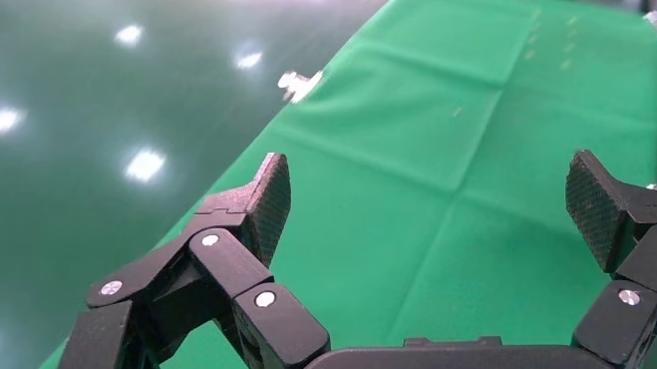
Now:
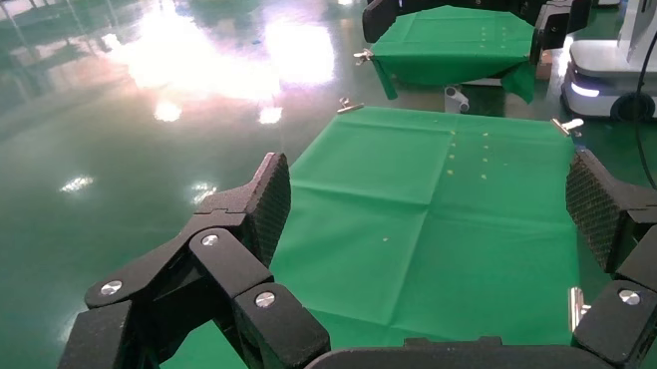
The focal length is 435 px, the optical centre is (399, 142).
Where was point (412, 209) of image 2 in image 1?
[486, 87]
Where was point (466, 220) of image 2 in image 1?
[542, 106]
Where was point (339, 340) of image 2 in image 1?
[406, 201]
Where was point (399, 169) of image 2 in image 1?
[474, 44]
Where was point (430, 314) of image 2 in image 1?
[498, 191]
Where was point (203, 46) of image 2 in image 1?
out of view
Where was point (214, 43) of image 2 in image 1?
out of view
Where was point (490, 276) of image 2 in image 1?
[563, 164]
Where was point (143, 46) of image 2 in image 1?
out of view
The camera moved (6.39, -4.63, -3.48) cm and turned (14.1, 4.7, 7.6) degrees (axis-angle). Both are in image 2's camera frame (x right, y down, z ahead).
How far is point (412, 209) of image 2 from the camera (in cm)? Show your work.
Match in image 1: (486, 87)
Lens distortion: small
With the camera's turn undone = (486, 87) rotated by (-14.1, -4.7, -7.6) degrees = (448, 186)
Disparity in x = 448 - 412 = 36 px
Pixels from centre = 448 - 399 = 49 px
Depth = (focal length · move right - pixels from centre · move ahead) / disparity = (435 · 6.39 - 49 · (-3.48)) / 36 = (2779.65 - (-170.52)) / 36 = 2950.17 / 36 = 81.9 cm
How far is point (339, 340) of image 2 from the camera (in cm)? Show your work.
Match in image 1: (406, 201)
Lens distortion: small
With the camera's turn undone = (406, 201) rotated by (-14.1, -4.7, -7.6) degrees = (385, 317)
Disparity in x = 385 - 339 = 46 px
Pixels from centre = 385 - 399 = -14 px
Depth = (focal length · move right - pixels from centre · move ahead) / disparity = (435 · 6.39 - (-14) · (-3.48)) / 46 = (2779.65 - 48.72) / 46 = 2730.93 / 46 = 59.4 cm
